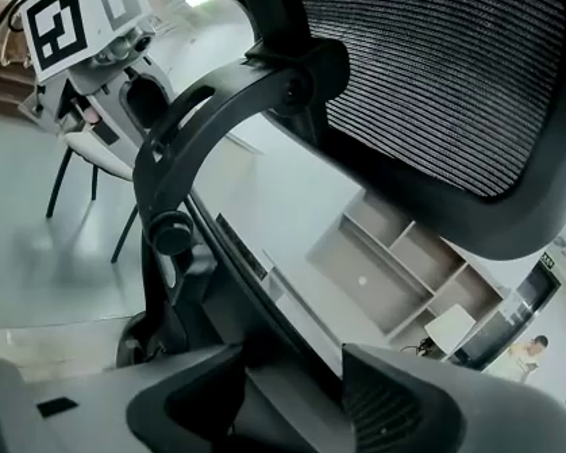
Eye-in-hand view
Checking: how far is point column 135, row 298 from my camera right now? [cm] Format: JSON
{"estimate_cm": 75.5}
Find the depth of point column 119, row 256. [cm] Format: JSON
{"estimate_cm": 86.2}
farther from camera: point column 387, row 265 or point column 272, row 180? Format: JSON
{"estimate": "point column 272, row 180"}
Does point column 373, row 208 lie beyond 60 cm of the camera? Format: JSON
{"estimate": true}
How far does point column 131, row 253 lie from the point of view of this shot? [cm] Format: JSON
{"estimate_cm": 92.7}
